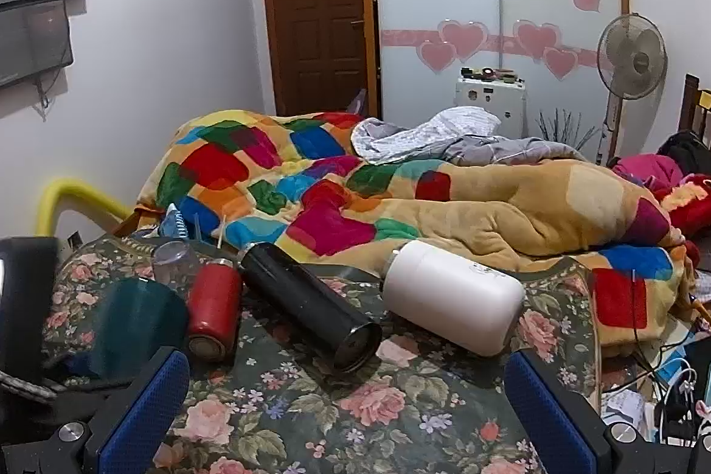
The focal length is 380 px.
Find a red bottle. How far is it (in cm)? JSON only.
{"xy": [215, 308], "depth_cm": 38.0}
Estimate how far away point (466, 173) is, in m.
0.79
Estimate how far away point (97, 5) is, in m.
1.14
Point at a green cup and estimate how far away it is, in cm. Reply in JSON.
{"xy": [130, 326], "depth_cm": 22.1}
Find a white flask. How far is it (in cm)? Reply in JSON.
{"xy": [452, 296], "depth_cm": 34.2}
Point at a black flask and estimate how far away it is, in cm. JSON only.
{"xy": [309, 305], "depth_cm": 36.5}
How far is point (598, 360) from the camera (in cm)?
37.7
